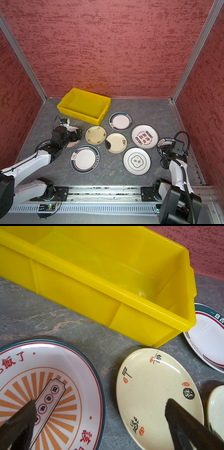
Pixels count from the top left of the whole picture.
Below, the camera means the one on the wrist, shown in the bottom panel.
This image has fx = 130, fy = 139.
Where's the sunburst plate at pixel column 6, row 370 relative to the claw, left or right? left
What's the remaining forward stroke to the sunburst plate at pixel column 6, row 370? 81 mm
